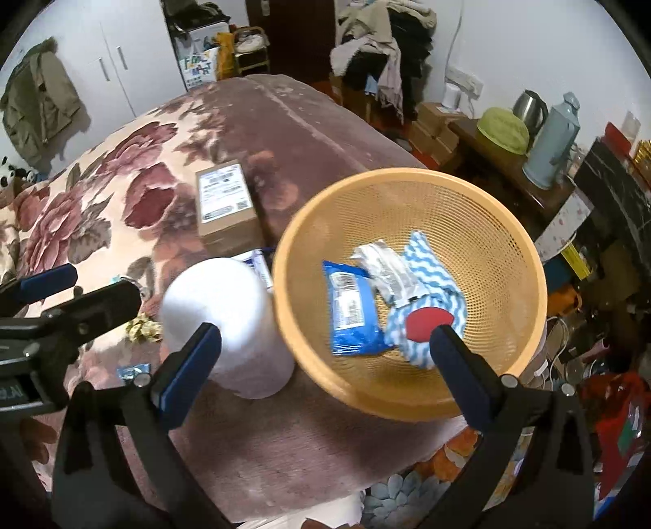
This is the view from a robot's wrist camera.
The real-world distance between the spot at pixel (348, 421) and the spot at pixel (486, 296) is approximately 21.7 cm.
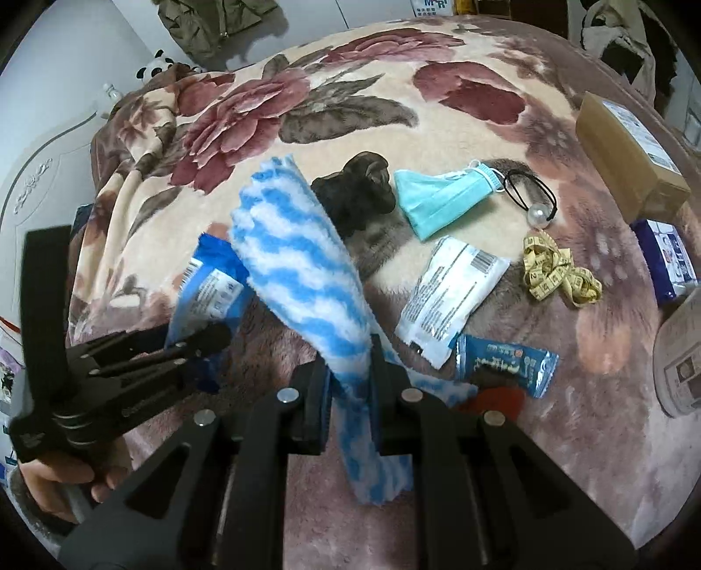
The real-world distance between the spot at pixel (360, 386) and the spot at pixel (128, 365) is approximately 12.7 cm.
